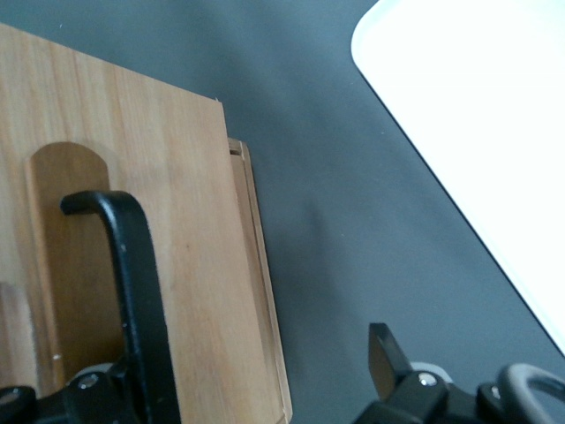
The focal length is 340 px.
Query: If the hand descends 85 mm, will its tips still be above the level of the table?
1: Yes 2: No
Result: 1
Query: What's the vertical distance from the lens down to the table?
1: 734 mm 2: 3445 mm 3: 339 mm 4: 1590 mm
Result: 3
